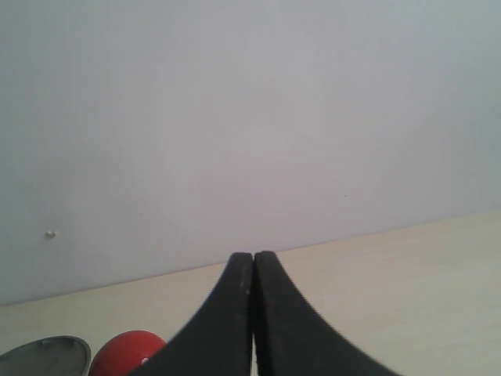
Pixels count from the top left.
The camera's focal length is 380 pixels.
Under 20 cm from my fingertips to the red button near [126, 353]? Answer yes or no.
No
